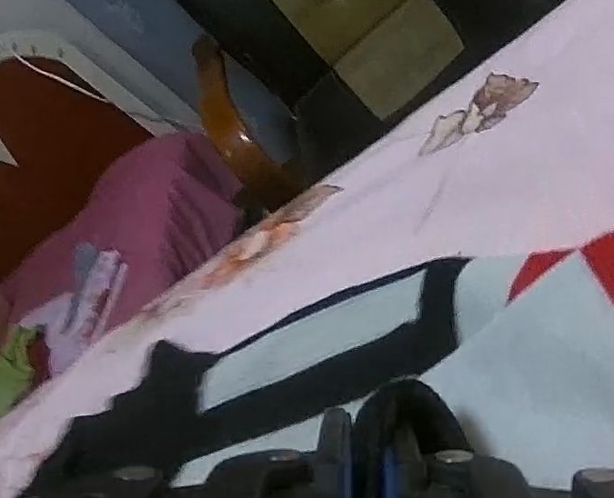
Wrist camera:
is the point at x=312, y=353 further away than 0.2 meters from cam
Yes.
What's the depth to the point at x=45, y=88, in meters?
1.563
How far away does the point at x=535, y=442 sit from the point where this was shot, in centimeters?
15.5
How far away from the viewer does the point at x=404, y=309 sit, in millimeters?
219
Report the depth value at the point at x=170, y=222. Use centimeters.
141.2
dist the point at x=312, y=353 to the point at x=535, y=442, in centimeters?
10.2
